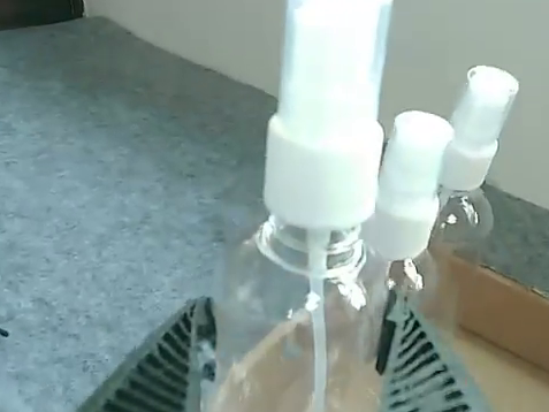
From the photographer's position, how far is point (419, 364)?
9.7 cm

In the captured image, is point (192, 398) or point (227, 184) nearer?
point (192, 398)

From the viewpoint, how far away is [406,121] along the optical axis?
0.478 ft

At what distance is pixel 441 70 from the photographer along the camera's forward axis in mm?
388

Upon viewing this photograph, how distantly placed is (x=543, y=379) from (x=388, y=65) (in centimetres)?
26.6

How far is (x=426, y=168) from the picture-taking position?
14.2cm

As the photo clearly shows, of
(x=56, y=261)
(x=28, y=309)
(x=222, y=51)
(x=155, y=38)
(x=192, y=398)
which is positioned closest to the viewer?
(x=192, y=398)

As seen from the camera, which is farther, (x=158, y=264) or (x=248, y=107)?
(x=248, y=107)

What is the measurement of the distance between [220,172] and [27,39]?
12.76 inches

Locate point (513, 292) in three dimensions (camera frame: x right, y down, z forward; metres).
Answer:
(0.115, 0.042, 0.241)

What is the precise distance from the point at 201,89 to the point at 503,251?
313mm

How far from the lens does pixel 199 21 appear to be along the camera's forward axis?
0.537 m

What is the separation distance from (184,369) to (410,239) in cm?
8.0

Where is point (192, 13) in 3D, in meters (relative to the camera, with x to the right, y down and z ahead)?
(-0.082, -0.196, 0.538)

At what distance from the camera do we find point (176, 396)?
0.313 feet

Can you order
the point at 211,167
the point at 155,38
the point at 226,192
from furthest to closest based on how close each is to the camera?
1. the point at 155,38
2. the point at 211,167
3. the point at 226,192

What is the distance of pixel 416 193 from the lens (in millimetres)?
146

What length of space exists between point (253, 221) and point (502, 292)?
6.24 inches

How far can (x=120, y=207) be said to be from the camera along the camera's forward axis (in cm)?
34.1

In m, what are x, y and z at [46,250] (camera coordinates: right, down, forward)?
(-0.128, 0.025, 0.304)

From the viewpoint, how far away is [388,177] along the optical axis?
150 millimetres

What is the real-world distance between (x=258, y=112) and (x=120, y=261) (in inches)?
8.65

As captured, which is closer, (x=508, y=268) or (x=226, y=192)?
(x=508, y=268)
